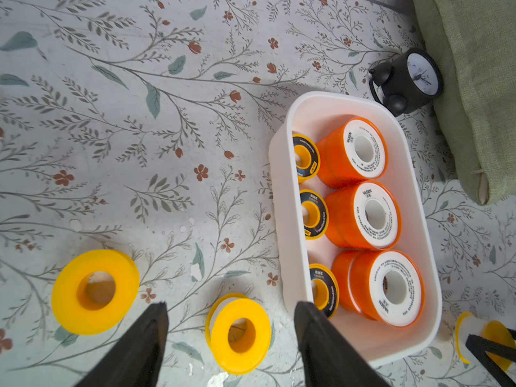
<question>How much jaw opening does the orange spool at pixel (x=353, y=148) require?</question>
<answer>Probably around 75mm.</answer>
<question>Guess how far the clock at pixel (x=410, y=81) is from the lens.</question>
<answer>324mm from the camera.</answer>
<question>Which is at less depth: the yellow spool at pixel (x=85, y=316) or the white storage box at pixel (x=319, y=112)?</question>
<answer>It looks like the yellow spool is nearer.</answer>
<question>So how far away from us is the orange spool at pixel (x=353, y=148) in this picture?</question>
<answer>Somewhere near 243mm.</answer>
